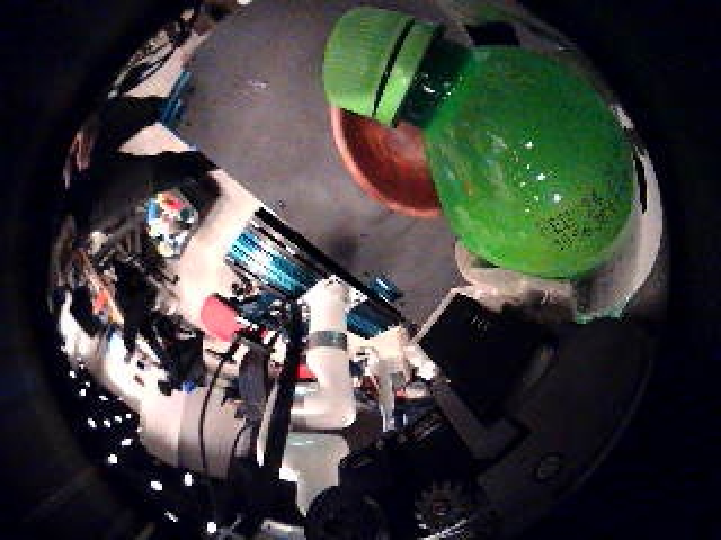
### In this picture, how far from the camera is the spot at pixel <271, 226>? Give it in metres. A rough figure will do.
It's 0.35 m away.

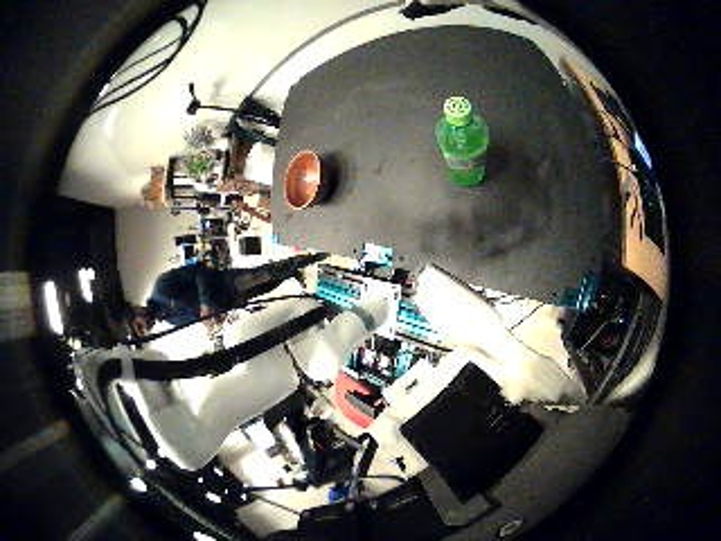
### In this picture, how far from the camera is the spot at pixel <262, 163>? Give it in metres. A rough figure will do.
It's 1.02 m away.

